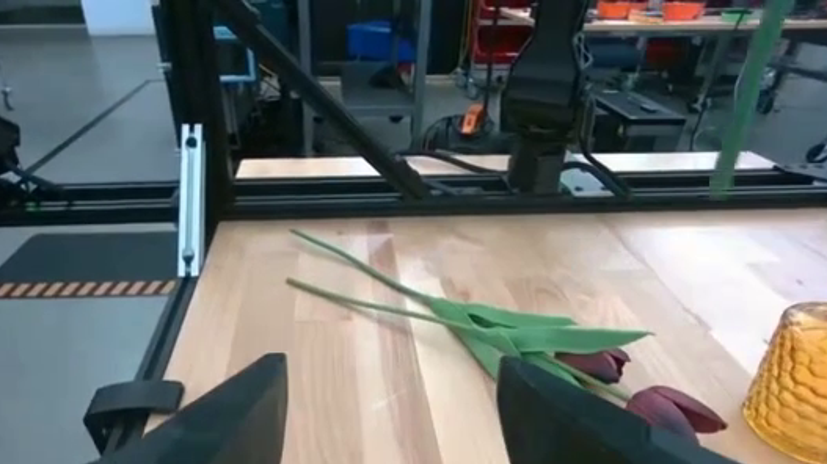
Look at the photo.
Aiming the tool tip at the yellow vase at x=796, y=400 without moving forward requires 24.7cm to the right and 10.8cm down.
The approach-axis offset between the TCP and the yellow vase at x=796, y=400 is 15.2cm.
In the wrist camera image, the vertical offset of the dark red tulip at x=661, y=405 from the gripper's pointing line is 11.3cm down.
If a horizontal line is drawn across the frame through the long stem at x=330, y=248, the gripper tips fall below it.
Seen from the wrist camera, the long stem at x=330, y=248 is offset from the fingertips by 2.9cm to the left.
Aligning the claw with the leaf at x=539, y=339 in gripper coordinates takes 12.2cm to the right and 10.3cm down.
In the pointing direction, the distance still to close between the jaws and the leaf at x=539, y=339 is 22.0cm.
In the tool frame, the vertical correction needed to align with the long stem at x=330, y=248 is 8.7cm down.
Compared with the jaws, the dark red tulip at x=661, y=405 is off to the right.
